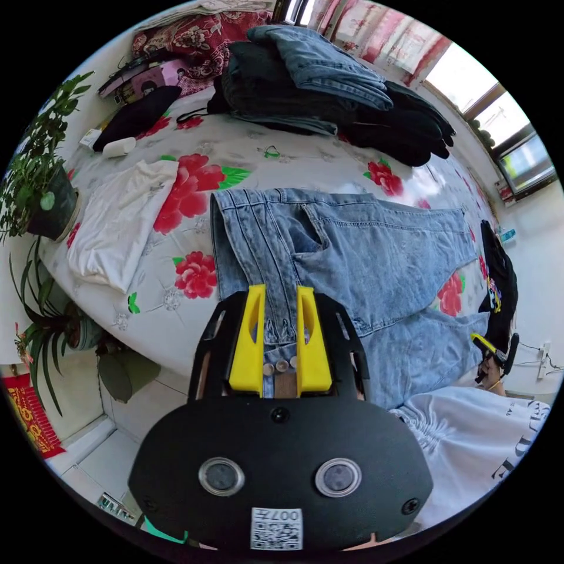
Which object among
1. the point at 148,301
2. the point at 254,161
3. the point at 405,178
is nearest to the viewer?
the point at 148,301

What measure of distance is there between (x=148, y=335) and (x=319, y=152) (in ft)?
2.35

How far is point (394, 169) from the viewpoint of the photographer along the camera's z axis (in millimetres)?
508

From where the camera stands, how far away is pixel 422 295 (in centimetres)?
37.2

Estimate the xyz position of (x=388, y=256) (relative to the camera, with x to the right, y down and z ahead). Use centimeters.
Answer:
(27.6, -8.0, 38.1)

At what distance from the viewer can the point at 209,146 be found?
0.37 meters

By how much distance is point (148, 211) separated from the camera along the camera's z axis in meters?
0.30

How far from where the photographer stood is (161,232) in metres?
0.32

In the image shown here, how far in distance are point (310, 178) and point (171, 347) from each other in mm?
556

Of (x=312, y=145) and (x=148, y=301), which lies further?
(x=312, y=145)

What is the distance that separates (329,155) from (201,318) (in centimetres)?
61.9

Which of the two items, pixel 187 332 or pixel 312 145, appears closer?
pixel 187 332

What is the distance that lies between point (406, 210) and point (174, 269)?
2.379ft

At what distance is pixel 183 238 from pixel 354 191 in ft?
1.64

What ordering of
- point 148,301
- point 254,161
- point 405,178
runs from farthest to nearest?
point 405,178
point 254,161
point 148,301

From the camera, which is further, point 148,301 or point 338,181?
point 338,181

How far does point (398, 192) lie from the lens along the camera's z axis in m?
0.48

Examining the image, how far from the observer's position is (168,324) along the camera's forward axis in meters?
0.29

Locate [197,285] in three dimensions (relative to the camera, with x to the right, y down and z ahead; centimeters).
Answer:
(-18.4, -0.3, 32.1)

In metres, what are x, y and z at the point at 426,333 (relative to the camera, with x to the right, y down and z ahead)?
(0.408, 0.137, 0.356)

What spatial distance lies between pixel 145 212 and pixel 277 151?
1.359 feet

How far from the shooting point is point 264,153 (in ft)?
1.31

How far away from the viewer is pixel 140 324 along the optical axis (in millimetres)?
281
